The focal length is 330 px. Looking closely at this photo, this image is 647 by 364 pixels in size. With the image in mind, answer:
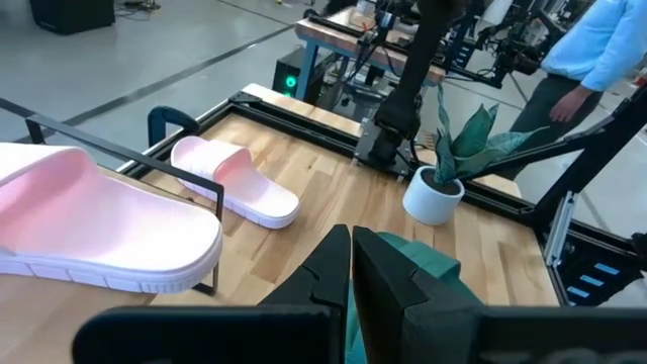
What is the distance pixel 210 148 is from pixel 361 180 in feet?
1.008

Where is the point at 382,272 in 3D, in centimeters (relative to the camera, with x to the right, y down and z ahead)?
(1.2, 1.9, 7.1)

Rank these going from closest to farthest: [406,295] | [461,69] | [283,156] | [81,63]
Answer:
[406,295] → [283,156] → [461,69] → [81,63]

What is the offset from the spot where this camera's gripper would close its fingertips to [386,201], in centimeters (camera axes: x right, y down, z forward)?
(11.2, 1.4, 54.9)

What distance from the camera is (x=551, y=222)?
0.688 meters

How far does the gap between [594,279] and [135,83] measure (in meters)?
2.986

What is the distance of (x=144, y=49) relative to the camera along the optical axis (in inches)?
121.16

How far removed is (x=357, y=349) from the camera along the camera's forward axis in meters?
0.397

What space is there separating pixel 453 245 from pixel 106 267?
54.8 centimetres

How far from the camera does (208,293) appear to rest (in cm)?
41.3

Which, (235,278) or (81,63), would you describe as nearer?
(235,278)

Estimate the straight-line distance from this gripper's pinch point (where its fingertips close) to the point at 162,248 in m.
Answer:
0.195

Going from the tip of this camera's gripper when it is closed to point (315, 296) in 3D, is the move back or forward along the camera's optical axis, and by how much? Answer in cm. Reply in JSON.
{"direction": "back", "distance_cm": 4.9}

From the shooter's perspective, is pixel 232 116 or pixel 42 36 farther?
pixel 42 36

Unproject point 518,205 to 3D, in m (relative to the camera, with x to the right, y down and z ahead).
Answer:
(0.438, 0.047, 0.741)

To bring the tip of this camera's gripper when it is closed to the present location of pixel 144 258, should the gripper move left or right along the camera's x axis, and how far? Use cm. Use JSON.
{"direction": "left", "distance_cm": 14.3}

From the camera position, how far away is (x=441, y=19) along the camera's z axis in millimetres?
551

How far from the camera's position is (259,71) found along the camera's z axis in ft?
10.975

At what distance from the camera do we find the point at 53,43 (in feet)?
8.934

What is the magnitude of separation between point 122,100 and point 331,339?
280.5 cm

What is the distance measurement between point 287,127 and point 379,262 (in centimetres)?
70.9

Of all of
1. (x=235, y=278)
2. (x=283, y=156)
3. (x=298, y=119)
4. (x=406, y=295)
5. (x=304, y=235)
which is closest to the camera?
(x=406, y=295)

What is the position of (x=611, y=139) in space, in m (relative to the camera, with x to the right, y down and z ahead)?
(0.511, -0.082, 0.581)

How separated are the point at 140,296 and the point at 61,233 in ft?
0.239

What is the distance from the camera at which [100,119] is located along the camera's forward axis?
211.9cm

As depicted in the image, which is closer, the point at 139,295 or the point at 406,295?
the point at 406,295

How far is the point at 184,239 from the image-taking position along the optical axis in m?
0.260
